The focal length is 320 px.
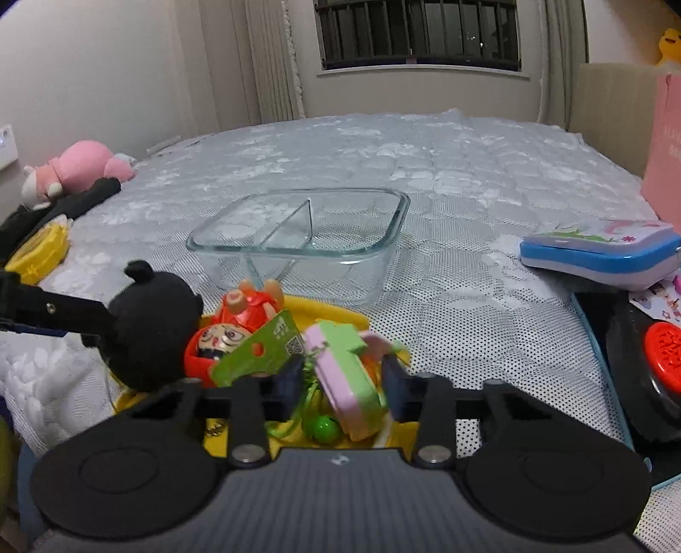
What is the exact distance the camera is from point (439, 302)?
0.241 metres

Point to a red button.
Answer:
(664,353)

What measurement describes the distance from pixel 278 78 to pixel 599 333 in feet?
7.769

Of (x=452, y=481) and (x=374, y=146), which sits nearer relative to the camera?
(x=452, y=481)

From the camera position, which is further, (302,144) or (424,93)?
(424,93)

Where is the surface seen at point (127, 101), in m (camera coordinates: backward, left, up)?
(-1.082, 1.049, 0.913)

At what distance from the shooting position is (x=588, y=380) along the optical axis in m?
0.159

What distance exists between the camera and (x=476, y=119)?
0.967 meters

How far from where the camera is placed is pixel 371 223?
36.0cm

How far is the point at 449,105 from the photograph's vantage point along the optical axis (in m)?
1.745

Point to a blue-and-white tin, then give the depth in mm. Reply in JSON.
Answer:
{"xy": [596, 250], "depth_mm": 167}

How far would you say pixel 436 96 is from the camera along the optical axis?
1740mm

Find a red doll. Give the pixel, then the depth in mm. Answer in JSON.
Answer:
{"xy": [251, 306], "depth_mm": 187}

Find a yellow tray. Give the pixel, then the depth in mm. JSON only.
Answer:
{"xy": [324, 309], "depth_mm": 221}

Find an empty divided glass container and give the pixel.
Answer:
(400,203)

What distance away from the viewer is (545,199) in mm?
382

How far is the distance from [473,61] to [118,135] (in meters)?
2.127

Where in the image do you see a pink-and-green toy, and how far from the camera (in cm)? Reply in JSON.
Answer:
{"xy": [349, 374], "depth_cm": 13.5}

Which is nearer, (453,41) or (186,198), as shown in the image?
(186,198)

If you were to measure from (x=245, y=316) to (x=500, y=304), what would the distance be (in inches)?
7.48

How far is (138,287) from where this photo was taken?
0.172m

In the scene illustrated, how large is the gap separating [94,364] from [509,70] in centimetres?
231.4

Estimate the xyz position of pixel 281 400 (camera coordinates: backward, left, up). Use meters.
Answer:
(-0.091, 0.018, -0.034)
